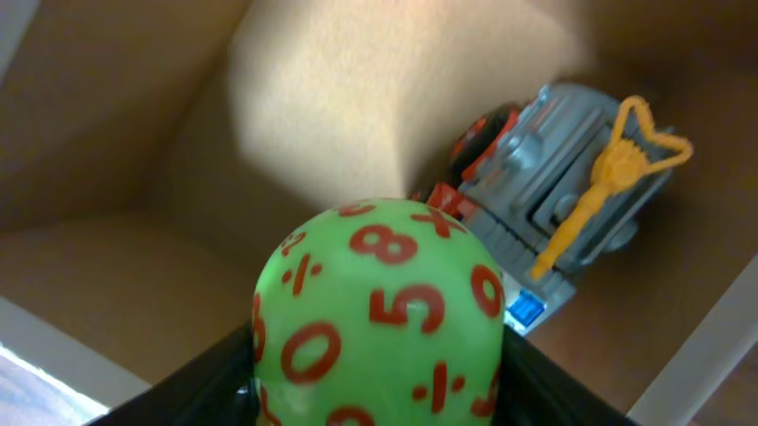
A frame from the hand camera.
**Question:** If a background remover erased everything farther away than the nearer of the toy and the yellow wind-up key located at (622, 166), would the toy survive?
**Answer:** yes

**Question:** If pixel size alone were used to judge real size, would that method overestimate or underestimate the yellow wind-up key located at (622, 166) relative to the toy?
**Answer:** underestimate

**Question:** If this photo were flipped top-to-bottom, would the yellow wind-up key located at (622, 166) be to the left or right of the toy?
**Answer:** right

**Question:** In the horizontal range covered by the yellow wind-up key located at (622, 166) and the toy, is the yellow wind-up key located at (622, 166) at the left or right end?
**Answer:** right

